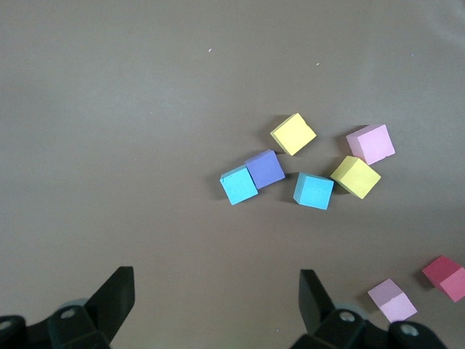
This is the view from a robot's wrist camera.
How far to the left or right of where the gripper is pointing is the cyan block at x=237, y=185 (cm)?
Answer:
Right: 1.6 cm.
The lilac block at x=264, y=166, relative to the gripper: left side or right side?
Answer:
Right.
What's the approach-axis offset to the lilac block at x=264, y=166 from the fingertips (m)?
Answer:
0.406 m.
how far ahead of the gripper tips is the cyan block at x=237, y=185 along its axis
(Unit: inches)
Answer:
16.0 in.
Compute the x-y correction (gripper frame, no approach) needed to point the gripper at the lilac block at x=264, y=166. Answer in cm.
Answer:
Right: 6.8 cm; up: 4.8 cm.
